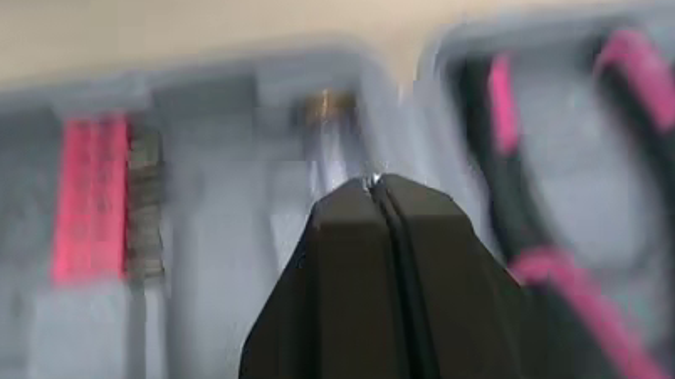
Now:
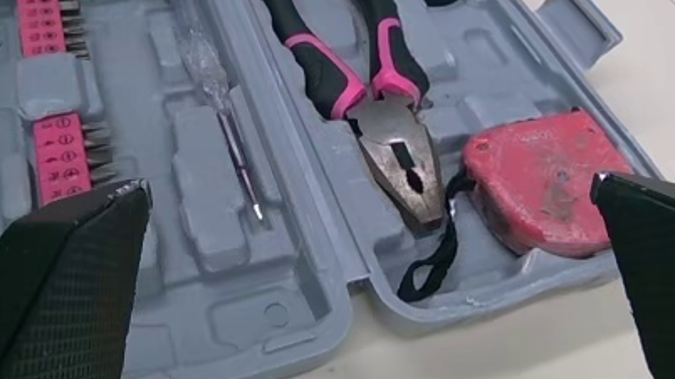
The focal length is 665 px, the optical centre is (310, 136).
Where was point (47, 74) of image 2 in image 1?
[81, 333]
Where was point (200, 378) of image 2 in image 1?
out of view
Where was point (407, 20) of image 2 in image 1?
out of view
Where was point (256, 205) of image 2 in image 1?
out of view
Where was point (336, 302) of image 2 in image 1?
out of view
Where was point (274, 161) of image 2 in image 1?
out of view
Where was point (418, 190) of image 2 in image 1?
out of view
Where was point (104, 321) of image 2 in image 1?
on the gripper
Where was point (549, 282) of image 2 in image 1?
out of view
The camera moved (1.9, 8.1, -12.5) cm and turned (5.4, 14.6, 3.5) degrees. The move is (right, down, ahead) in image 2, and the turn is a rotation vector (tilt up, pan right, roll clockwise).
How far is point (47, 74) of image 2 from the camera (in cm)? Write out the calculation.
In image 1: (81, 333)
Lens distortion: small
Without the rotation = (81, 333) rotated by (-5.4, -14.6, -3.5) degrees = (-128, 458)
Shift in y = 458 - 74 = 384 px
Pixels from centre = 458 - 136 = 322 px
Depth = (focal length * move down - pixels from centre * move ahead) / shift = (665 * 8.1 - 322 * (-12.5)) / 384 = (5386.5 - (-4025)) / 384 = 9411.5 / 384 = 24.5 cm
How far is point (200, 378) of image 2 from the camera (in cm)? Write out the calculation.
In image 1: out of view, so can't triangulate
Depth by eye ~ 18.0 cm
